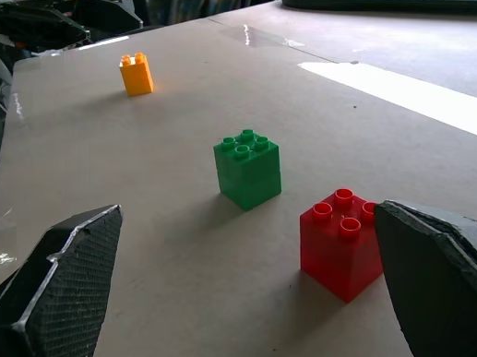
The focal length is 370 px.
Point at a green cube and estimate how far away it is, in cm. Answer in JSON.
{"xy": [246, 158], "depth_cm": 21.7}
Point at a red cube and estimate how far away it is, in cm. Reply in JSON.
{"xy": [340, 257], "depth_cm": 15.8}
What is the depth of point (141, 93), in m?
0.430
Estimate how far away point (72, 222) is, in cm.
8.2
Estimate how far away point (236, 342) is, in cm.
15.9
